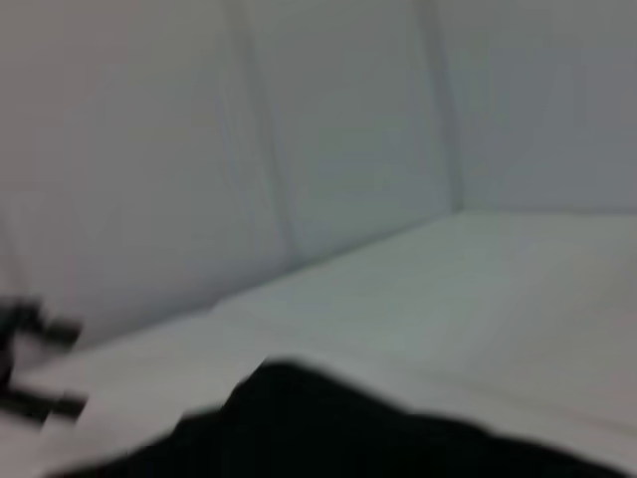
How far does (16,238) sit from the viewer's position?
2.457 ft

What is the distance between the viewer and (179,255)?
0.88m

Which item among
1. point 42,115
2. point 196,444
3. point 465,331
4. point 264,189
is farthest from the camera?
point 264,189

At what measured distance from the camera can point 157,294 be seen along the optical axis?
0.86 meters

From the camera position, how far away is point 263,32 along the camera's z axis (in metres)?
0.93

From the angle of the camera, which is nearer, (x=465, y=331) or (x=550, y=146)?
(x=465, y=331)

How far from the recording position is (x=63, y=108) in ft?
2.53

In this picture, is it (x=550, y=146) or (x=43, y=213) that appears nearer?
(x=43, y=213)

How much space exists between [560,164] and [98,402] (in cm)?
80.2

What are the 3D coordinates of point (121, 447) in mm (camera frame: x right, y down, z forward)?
(-171, 174, 512)

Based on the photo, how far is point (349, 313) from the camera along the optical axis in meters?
0.75

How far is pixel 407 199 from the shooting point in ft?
3.74

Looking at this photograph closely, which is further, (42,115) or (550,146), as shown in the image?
(550,146)

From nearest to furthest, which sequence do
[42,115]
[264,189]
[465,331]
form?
[465,331]
[42,115]
[264,189]

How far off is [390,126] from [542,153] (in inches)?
10.53

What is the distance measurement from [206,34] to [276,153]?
20.3cm

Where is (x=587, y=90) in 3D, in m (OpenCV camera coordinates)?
(0.410, -0.235, 0.949)

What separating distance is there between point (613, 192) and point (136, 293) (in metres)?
0.75

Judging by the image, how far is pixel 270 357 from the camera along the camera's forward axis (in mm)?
653

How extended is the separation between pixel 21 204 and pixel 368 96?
0.59m

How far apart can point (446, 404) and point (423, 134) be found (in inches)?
29.60

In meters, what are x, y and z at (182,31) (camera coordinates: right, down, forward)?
(-0.200, -0.295, 0.857)

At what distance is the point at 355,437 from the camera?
1.469 feet
